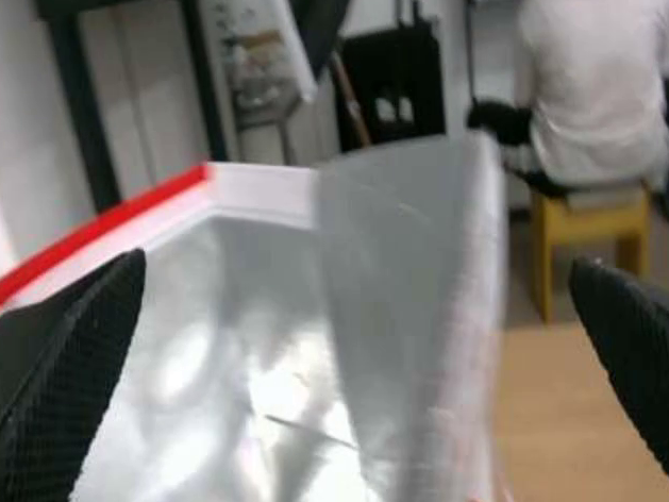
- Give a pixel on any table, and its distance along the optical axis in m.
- x=587, y=486, 0.46 metres
